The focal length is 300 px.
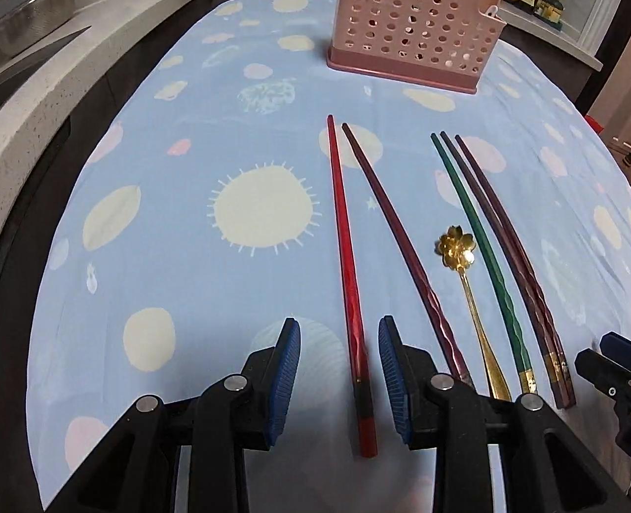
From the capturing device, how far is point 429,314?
156 mm

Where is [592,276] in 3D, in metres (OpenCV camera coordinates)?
(0.229, 0.019, 0.174)

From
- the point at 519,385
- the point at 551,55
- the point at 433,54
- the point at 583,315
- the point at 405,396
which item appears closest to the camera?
the point at 405,396

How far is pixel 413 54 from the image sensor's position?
0.255 m

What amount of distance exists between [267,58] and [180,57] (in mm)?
115

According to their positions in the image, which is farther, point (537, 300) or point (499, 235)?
point (499, 235)

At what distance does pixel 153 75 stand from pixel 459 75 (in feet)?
1.142

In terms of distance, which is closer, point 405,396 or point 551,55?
point 405,396

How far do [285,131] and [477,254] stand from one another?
0.164 meters

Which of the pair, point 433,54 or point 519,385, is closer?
point 519,385

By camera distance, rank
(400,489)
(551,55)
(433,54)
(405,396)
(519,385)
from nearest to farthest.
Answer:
(405,396), (400,489), (519,385), (433,54), (551,55)

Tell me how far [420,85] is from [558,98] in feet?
1.087

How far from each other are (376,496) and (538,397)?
0.093 m

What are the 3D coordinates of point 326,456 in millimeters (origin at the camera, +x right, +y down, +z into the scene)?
(3, 92, 118)

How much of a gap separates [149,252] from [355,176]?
14.2 cm

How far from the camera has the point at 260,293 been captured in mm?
156

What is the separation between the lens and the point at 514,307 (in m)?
0.159

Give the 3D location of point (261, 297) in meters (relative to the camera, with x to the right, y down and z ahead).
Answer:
(-0.028, 0.021, 0.155)

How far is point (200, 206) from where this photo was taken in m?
0.179

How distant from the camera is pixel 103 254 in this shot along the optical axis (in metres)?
0.158

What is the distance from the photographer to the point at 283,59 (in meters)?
0.279

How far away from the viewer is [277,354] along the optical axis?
0.097 m

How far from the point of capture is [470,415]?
0.203 feet
